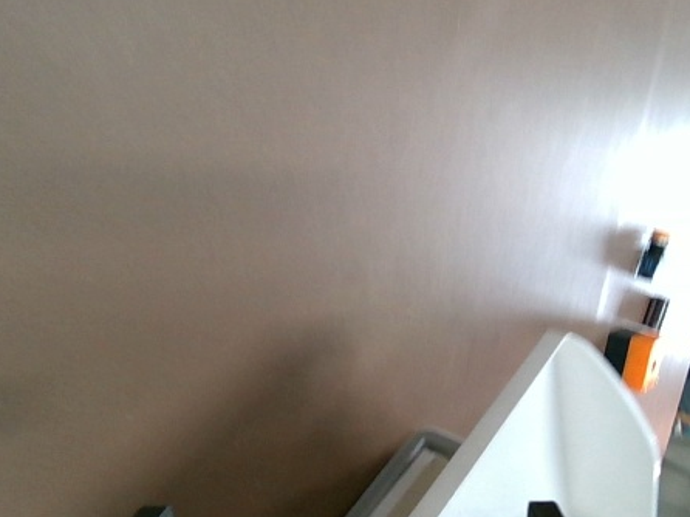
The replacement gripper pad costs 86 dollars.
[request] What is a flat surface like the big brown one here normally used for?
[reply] If it is a tabletop, as it appears to be, it is normally used for putting things on while working or eating.
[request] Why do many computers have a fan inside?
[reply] The fan moves air over the hot parts to keep them from overheating.
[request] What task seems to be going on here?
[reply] It isn't clear from this one photo, since nothing is visibly being gripped or moved.
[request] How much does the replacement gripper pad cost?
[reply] 86 dollars
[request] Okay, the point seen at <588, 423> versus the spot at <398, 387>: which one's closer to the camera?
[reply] the point seen at <588, 423>
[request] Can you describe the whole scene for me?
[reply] A smooth brown surface fills most of the view, with bright light glaring off it at the right. A white piece with a curved edge sits at the lower right beside a grey-rimmed item, and a few small dark and orange objects are near the right edge.
